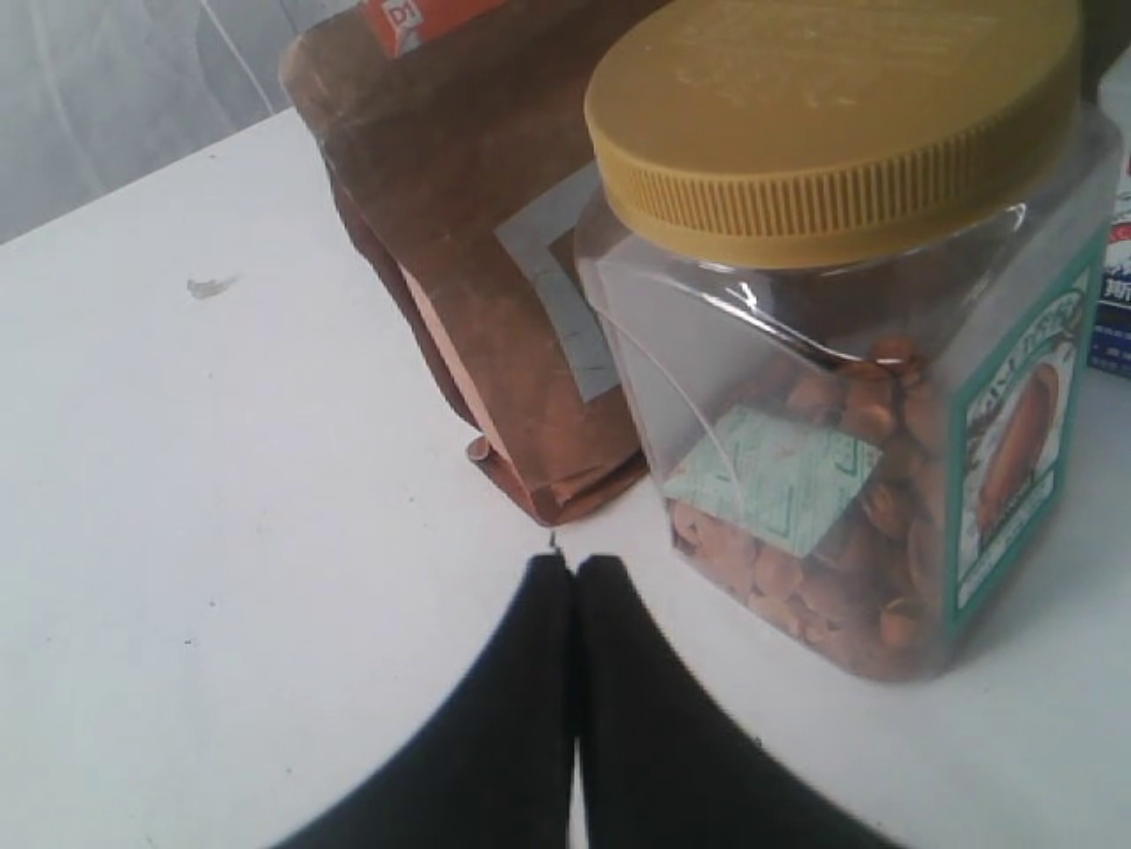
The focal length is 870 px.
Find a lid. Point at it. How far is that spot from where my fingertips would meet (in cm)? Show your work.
Where the fingertips would meet: at (576, 617), depth ~ 12.0 cm
Lid: at (771, 133), depth ~ 14.3 cm
Forward = object depth - fingertip depth = 14.3 - 12.0 = 2.3 cm
Right of the fingertips ~ 3.2 cm
Down from the fingertips ~ -7.3 cm
Total distance = sqrt(forward**2 + right**2 + down**2) = sqrt(2.3**2 + 3.2**2 + (-7.3)**2) = 8.3 cm
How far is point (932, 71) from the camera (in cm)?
14.4
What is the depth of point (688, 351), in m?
0.188
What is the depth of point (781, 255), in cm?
14.4
